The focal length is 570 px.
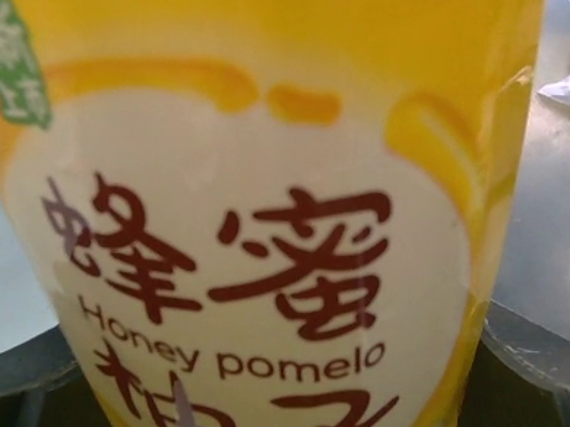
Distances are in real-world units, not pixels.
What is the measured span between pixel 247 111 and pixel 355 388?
36 mm

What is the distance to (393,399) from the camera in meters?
0.072

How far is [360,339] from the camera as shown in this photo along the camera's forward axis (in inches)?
2.50

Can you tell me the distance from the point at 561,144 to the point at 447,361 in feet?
1.621

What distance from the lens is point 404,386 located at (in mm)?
72

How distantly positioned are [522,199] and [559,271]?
0.067 metres

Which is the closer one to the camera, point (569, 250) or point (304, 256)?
point (304, 256)

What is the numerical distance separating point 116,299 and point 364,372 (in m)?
0.029

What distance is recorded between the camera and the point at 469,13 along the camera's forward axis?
0.165ft

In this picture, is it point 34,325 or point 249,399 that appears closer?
point 249,399

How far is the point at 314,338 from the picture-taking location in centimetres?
6.2

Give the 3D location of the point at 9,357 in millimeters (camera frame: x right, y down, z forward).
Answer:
(-41, 21, 87)

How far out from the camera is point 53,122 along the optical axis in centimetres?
5.4

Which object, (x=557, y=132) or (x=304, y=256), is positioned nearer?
(x=304, y=256)

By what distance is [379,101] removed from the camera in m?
0.051

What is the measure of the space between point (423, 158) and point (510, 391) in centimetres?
4.3

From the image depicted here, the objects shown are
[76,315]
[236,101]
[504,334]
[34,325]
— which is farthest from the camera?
[34,325]

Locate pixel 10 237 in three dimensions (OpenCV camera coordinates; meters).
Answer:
(-0.223, 0.019, 0.474)

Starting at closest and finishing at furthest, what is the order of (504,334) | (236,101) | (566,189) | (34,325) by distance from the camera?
(236,101) → (504,334) → (34,325) → (566,189)

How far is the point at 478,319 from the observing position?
0.269 feet

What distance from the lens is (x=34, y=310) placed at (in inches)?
17.66

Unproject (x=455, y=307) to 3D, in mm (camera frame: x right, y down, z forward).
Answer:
(22, 12, 72)

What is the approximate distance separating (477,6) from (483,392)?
0.212 feet
